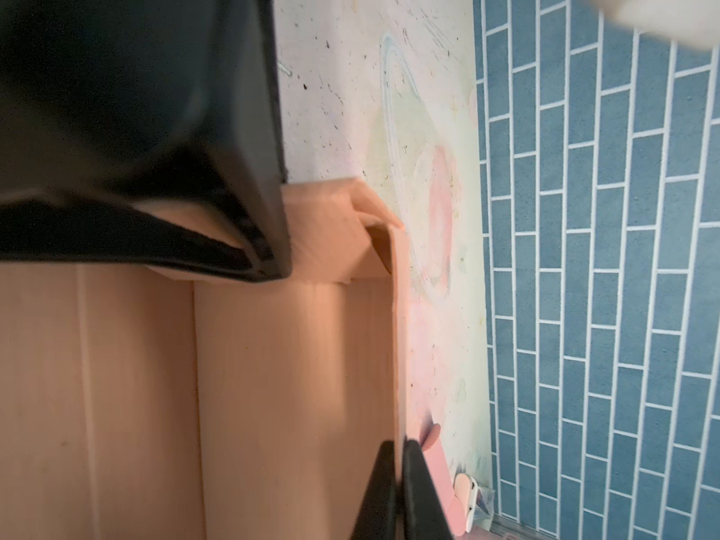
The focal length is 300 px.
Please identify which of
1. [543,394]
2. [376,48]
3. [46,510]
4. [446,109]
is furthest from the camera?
[543,394]

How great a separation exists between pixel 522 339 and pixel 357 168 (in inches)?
19.63

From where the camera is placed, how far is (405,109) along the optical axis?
31.2 cm

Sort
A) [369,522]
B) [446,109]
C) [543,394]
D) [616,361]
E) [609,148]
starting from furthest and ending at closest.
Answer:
[543,394] > [616,361] > [609,148] > [446,109] > [369,522]

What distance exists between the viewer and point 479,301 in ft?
1.746

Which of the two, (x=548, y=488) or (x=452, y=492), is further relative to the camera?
(x=548, y=488)

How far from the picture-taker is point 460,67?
17.33 inches

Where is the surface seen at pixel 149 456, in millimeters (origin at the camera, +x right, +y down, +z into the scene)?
(-84, 71, 132)

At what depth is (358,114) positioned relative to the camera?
0.250m

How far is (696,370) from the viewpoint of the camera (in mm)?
410

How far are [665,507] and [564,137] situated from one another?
2.097 ft

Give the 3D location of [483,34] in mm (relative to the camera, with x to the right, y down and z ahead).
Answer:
(213, -374, 512)

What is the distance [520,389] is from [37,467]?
67.2 cm

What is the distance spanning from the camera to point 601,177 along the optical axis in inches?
17.44

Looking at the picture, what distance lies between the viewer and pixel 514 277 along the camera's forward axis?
0.554m

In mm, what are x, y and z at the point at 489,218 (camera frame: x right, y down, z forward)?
(251, -90, 563)

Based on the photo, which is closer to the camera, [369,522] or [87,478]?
[369,522]

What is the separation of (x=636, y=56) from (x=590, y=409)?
21.32 inches

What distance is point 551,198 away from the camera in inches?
19.36

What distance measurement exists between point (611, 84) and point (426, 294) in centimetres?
40.9

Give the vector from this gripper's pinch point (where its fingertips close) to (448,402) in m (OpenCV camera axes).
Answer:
(0.116, 0.122, 0.321)

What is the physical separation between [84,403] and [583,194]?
0.597 m

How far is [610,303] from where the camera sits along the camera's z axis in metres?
0.464

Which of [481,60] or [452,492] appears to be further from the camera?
[481,60]

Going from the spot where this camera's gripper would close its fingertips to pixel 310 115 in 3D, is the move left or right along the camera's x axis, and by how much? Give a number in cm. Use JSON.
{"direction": "left", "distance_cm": 4.1}

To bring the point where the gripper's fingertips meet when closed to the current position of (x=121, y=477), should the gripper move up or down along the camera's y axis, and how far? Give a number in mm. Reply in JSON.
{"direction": "down", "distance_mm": 20}

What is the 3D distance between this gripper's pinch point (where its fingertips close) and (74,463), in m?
0.110
